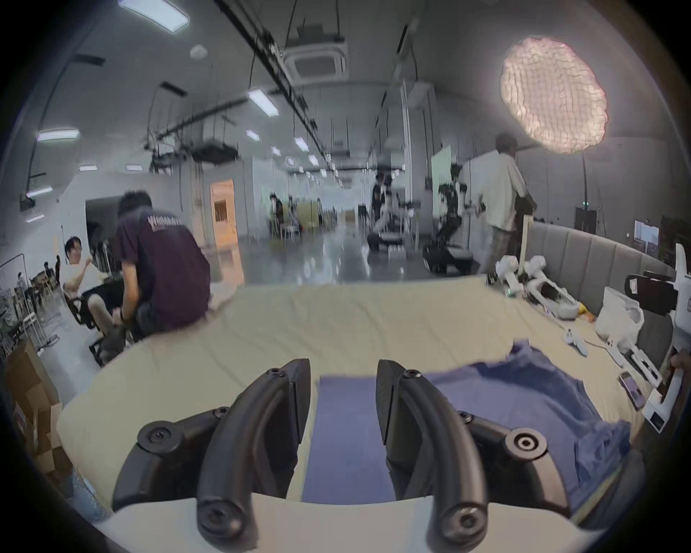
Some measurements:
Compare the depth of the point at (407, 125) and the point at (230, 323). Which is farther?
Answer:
the point at (407, 125)
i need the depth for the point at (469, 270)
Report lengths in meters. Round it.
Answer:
2.5 m
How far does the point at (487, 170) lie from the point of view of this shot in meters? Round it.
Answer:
2.3 m
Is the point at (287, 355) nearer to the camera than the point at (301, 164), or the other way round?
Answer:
the point at (287, 355)
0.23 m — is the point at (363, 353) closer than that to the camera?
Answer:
no
